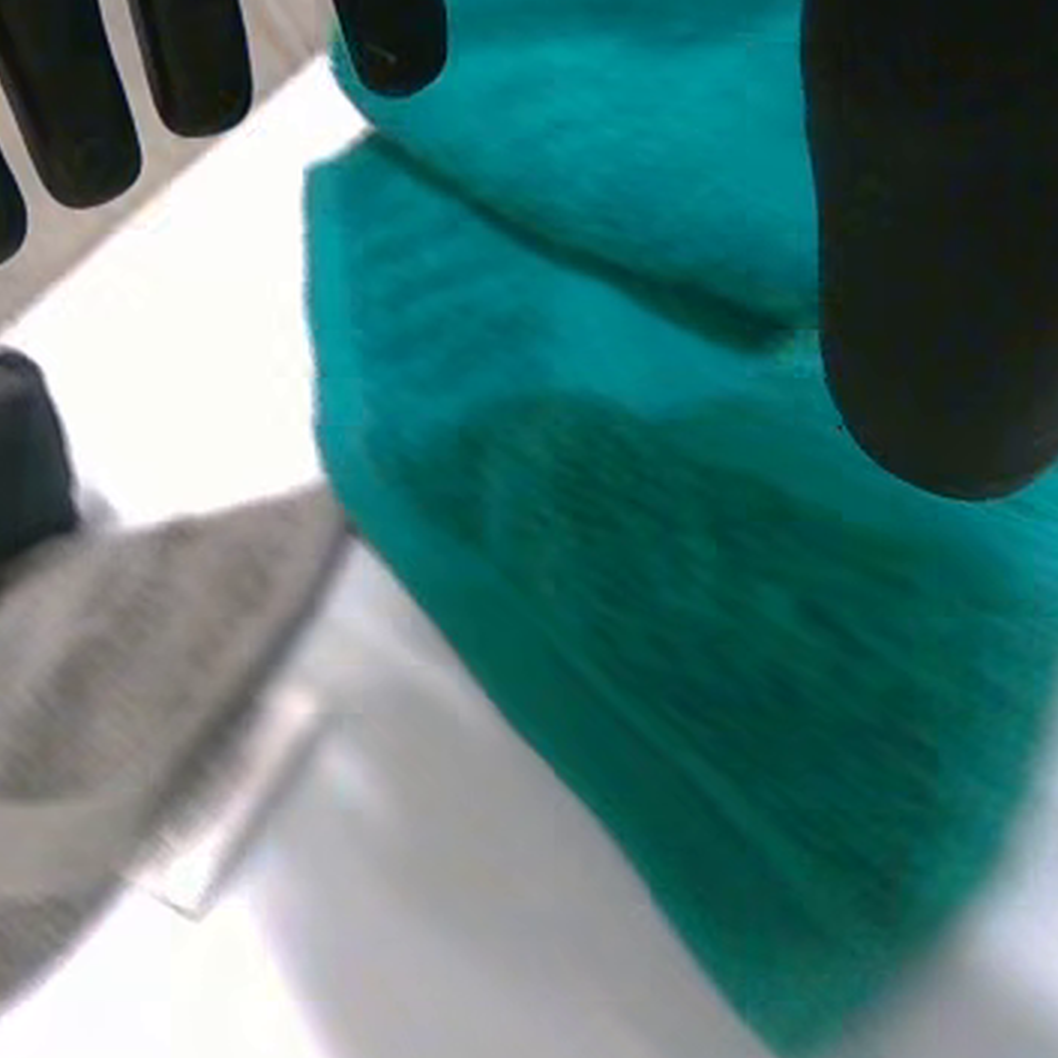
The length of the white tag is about 46 millimeters.
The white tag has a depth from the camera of 209 millimeters.
